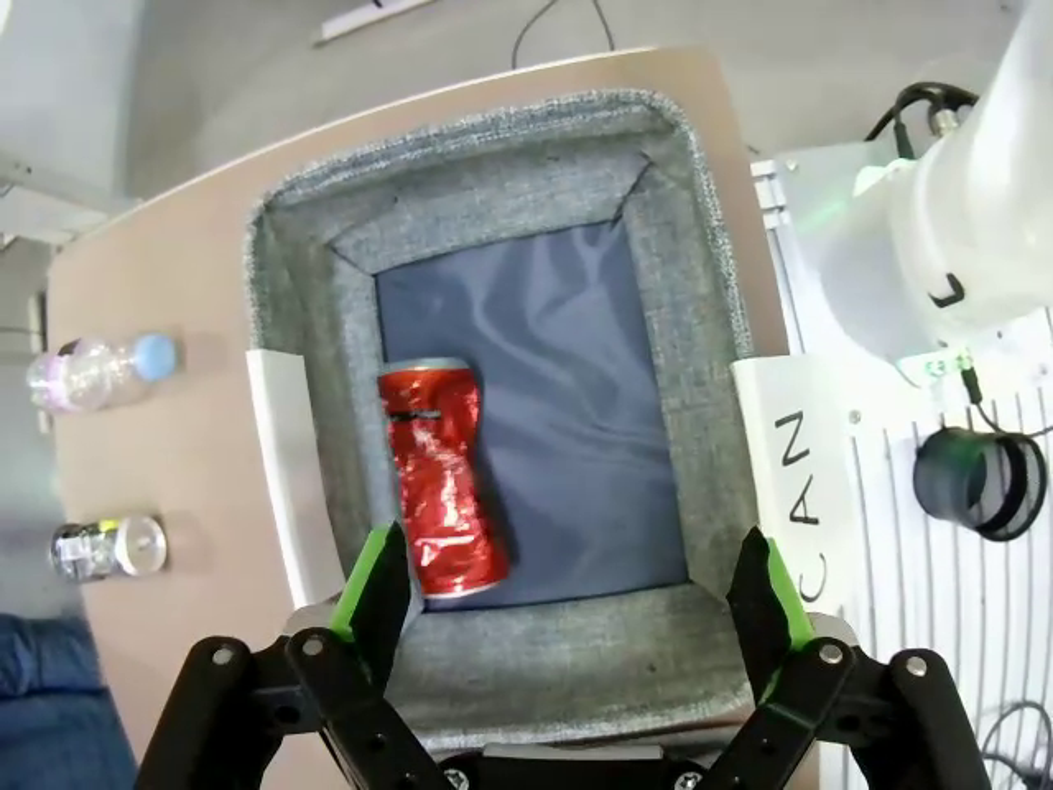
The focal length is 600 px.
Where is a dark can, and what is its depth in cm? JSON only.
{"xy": [107, 548], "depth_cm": 35.9}
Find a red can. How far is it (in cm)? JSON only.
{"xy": [436, 478], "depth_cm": 31.0}
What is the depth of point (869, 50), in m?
1.048
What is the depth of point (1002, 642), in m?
0.399
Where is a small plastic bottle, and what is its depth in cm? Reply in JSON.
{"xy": [99, 371], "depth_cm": 37.0}
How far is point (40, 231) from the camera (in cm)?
134.9
